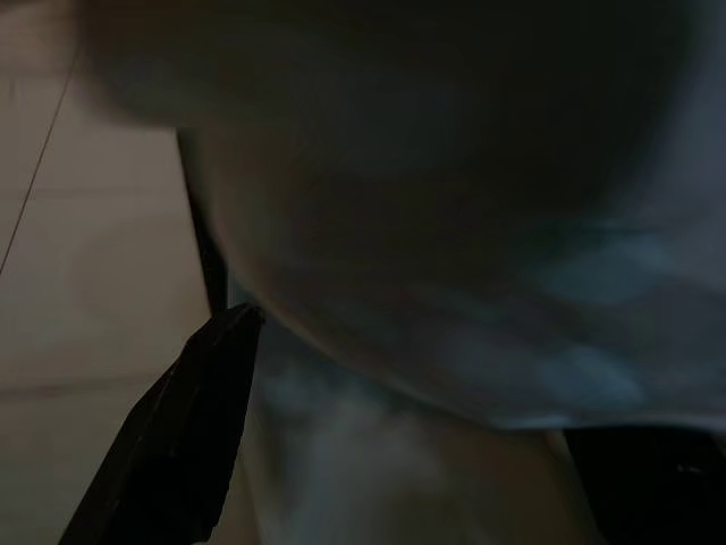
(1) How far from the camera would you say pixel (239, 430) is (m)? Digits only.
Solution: 0.09
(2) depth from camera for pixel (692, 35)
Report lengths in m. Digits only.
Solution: 0.08
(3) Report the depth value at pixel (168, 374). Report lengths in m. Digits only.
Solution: 0.08
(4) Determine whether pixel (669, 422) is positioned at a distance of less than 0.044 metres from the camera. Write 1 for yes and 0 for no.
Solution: 0
